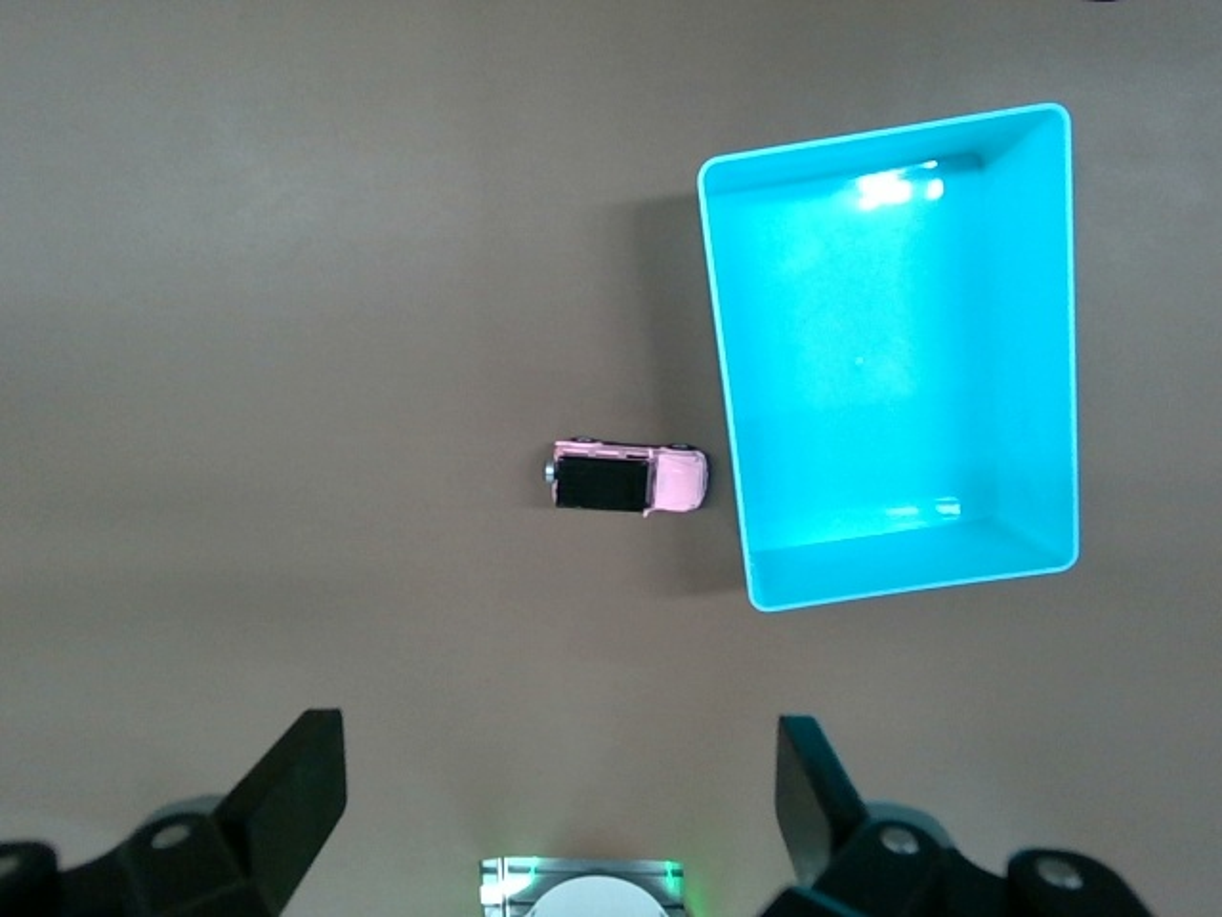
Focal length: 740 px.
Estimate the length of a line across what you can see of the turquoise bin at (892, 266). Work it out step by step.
Physical size ~ 24.5 cm
Edges: (721, 380), (1072, 337)
Apparent size = sqrt((1072 - 721)**2 + (380 - 337)**2) = 354 px
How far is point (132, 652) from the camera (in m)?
0.672
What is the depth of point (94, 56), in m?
0.566
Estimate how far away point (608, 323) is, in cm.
59.9
